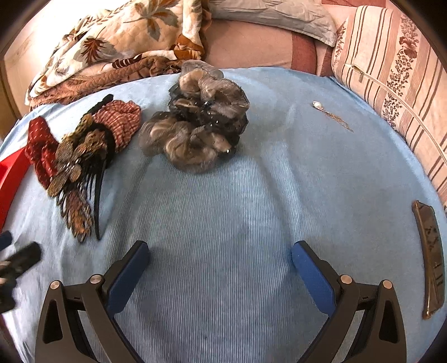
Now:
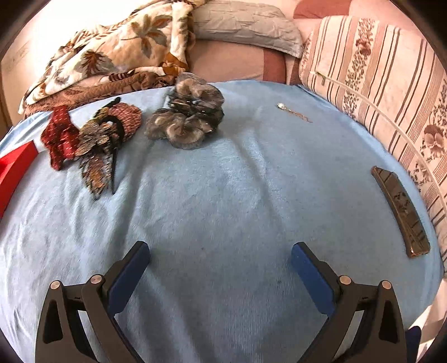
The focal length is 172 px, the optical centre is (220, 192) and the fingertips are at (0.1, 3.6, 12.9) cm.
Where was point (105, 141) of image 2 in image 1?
[78, 175]
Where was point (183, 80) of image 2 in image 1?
[189, 72]
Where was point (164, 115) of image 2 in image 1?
[162, 124]
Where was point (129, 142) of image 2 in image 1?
[123, 154]
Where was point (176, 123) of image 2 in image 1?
[178, 138]
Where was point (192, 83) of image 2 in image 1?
[202, 77]
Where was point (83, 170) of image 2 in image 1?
[62, 209]
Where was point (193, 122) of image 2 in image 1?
[203, 138]
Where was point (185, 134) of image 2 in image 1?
[191, 154]
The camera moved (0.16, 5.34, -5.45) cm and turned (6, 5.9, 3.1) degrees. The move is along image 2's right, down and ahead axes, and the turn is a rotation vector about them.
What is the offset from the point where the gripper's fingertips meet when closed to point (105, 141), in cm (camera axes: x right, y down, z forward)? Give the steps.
Same point in image 1: (78, 175)
Lens distortion: too large to triangulate
Depth by eye: about 13.6 cm
Right of the camera: about -11.4 cm
Down from the camera: about -5.0 cm
Offset = (right, down, depth) - fingertips = (-11.4, -5.0, 13.6) - (0.1, 3.6, 12.9) = (-11.5, -8.6, 0.7) cm
Is that point where the fingertips would close? no
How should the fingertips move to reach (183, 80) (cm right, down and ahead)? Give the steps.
Same point in image 1: (189, 72)
Lens distortion: too large to triangulate
Depth by eye: about 18.5 cm
Right of the camera: about -4.8 cm
Down from the camera: about -14.5 cm
Offset = (right, down, depth) - fingertips = (-4.8, -14.5, 18.5) - (0.1, 3.6, 12.9) = (-4.9, -18.1, 5.6) cm
Is that point where the fingertips would close? no
